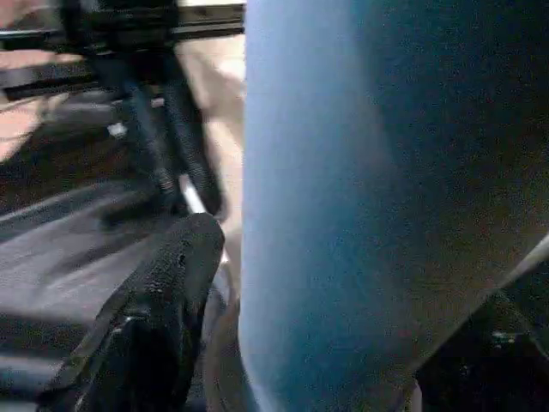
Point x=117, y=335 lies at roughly 5.7 cm from the camera.
